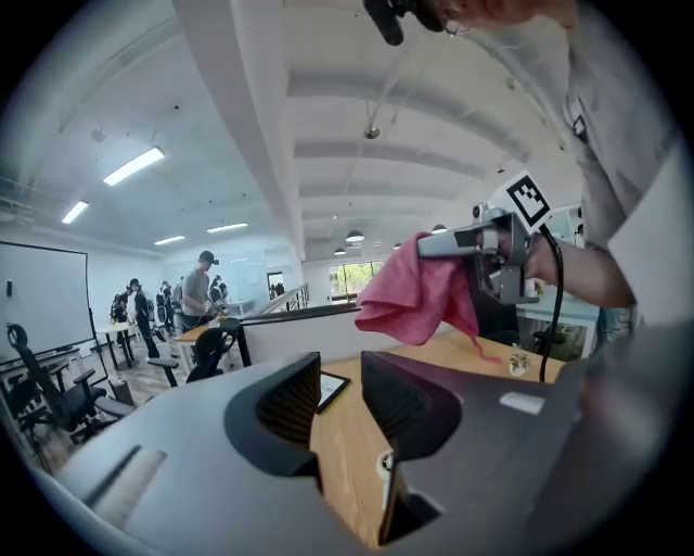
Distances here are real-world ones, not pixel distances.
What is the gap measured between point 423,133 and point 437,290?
13.716 feet

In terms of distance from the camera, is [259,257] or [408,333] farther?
[259,257]

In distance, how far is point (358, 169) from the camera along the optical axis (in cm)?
384.2

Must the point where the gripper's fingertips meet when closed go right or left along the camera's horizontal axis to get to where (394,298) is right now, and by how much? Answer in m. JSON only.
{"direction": "right", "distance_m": 0.055}

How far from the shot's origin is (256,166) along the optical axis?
114.8 cm

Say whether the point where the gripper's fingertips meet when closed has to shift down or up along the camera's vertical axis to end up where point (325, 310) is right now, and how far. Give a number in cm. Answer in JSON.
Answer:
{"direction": "down", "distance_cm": 13.1}

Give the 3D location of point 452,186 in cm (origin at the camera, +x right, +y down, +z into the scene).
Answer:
(385.2, -318.0, 474.5)

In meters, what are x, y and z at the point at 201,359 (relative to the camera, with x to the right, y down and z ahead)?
(-0.609, 0.360, 0.517)

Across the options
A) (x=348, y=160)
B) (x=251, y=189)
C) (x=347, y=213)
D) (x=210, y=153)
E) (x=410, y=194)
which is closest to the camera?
(x=210, y=153)

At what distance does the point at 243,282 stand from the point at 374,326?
600.1 centimetres

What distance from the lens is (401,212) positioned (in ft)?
21.095

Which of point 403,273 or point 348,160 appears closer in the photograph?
point 403,273

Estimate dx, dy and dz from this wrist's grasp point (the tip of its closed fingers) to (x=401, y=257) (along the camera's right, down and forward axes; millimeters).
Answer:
(68, -77, 97)

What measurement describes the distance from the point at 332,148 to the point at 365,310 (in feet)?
13.090

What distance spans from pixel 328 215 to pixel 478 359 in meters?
6.251

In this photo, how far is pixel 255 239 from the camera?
5.335 metres

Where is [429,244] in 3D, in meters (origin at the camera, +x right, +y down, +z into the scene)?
(0.103, -0.037, 0.182)

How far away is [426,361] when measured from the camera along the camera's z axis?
0.660 meters

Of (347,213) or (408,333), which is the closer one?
(408,333)

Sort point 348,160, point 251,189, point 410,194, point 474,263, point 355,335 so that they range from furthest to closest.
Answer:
point 410,194 > point 251,189 > point 348,160 > point 355,335 > point 474,263

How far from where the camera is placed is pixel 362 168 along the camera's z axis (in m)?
3.800

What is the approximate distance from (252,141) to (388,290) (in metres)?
1.367

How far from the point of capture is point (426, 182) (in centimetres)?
460.7

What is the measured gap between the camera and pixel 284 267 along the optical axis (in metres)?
5.460

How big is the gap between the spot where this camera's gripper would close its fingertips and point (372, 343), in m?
0.804

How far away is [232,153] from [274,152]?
2343 mm

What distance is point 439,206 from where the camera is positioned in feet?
20.276
